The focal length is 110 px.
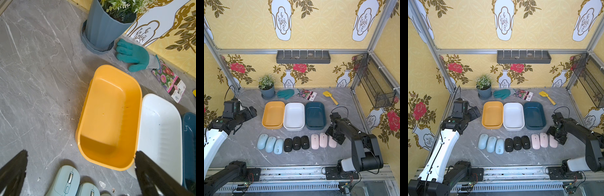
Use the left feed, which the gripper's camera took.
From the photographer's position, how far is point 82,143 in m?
0.306

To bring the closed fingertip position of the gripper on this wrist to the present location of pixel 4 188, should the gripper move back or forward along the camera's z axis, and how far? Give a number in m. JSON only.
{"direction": "back", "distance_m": 0.033}

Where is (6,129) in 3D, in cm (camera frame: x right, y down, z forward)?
(-21.7, 7.0, 22.9)

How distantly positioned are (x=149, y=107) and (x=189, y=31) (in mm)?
312

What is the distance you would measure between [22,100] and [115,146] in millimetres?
290

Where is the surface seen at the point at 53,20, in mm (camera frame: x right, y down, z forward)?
(-154, -249, 347)

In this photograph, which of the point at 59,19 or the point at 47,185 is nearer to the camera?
the point at 47,185

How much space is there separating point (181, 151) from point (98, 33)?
414mm

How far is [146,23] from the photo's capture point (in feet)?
1.537

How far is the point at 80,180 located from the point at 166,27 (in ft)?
1.910

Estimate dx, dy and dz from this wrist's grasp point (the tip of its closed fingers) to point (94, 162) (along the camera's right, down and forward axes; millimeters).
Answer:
(7, 85, 153)

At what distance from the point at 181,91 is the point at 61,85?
54.6 centimetres

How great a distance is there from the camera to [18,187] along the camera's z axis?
7.6cm

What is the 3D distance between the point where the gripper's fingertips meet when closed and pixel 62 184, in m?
0.203

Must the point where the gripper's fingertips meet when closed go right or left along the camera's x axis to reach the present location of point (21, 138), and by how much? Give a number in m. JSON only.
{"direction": "left", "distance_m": 0.168}

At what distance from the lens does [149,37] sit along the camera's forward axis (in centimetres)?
51.8

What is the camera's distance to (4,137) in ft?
0.736

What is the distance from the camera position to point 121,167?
278mm

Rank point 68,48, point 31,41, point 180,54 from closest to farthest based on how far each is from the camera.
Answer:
point 31,41, point 68,48, point 180,54

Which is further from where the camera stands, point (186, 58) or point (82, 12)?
point (186, 58)

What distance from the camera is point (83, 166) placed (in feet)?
0.970

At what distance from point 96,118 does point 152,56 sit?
37.5 centimetres

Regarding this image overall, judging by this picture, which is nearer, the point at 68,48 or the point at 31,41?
the point at 31,41

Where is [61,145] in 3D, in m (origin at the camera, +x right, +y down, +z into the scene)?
(-0.098, 0.118, 0.280)

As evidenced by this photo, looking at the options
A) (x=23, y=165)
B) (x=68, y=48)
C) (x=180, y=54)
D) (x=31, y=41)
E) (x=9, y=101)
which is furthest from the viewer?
(x=180, y=54)

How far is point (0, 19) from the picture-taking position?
26.9 cm

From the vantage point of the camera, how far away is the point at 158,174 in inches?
3.01
